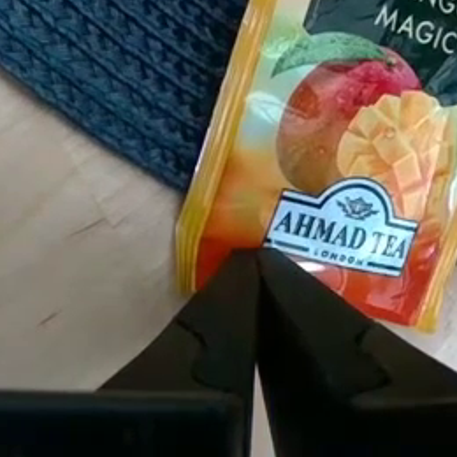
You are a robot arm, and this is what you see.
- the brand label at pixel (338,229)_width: 1.7 centimeters
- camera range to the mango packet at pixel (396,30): 10.6 centimeters
